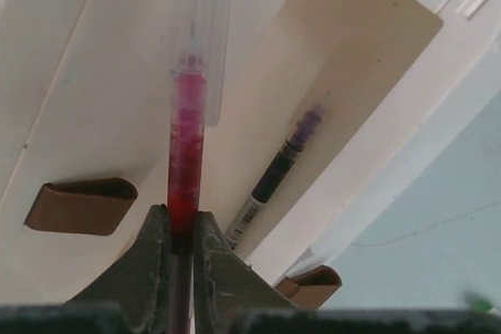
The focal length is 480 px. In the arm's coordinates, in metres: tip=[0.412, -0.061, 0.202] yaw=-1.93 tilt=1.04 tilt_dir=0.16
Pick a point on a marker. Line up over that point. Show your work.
Marker: at (283, 159)
Spot straight below the gripper: (277, 201)
Error right in the image ≈ -0.020 m
Error up in the image ≈ 0.015 m
Image right, in the arm's axes = (cos(yaw), sin(yaw)) = (cos(-1.93), sin(-1.93)) = (-0.352, -0.936)
Image up, in the arm's axes = (-sin(yaw), cos(yaw)) = (0.936, -0.352)
Move = error right · image right + error up · image up = -0.020 · (-0.352, -0.936) + 0.015 · (0.936, -0.352) = (0.021, 0.013) m
New position = tip + move = (0.412, -0.061) + (0.021, 0.013) = (0.433, -0.048) m
Length of the move = √(0.021² + 0.013²) = 0.025 m
Lined up before moving (within 0.02 m)? 0.025 ≥ 0.02, so no
